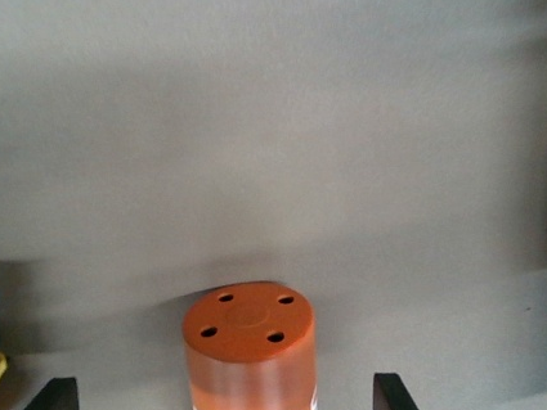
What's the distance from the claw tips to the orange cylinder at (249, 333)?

The fingertips are 19 mm from the orange cylinder at (249, 333).

